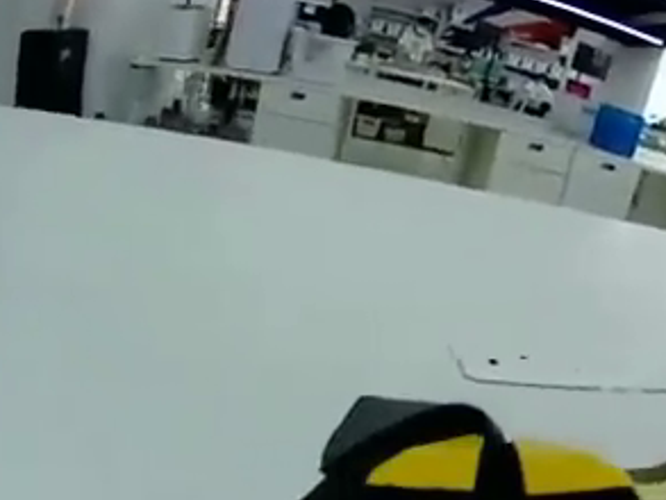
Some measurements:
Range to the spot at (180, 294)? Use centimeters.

45.6

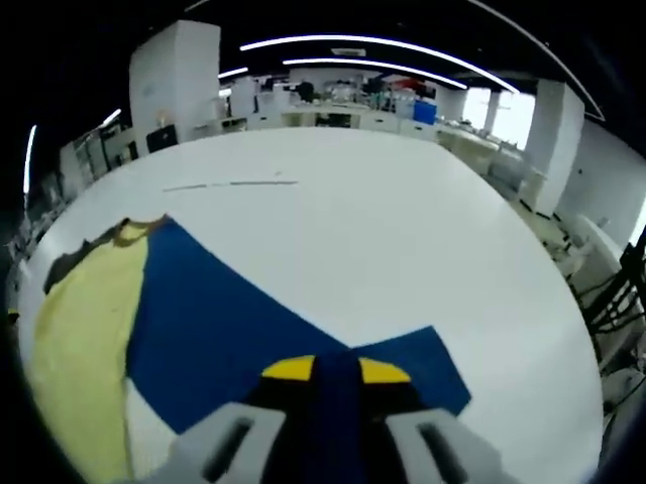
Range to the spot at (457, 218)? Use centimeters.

25.8

